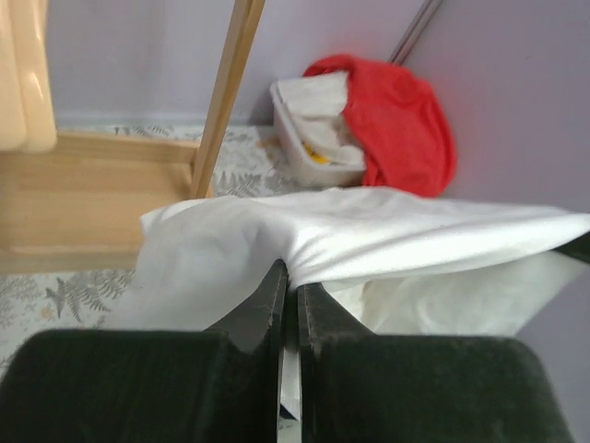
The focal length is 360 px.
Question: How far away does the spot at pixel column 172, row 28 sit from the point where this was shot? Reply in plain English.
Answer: Roughly 61.6 cm from the viewpoint.

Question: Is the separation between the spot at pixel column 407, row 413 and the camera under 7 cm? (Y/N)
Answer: Y

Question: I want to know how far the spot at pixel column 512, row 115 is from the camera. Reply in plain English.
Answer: Its depth is about 68.4 cm.

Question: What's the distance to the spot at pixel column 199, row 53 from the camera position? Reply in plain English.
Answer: 67.5 cm from the camera.

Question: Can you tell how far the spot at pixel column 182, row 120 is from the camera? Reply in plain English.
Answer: The spot at pixel column 182, row 120 sits about 77.6 cm away.

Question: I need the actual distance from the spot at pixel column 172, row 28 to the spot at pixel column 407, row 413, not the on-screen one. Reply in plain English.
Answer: roughly 72.4 cm

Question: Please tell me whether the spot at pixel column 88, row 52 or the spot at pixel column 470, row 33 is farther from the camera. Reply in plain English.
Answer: The spot at pixel column 470, row 33 is further.

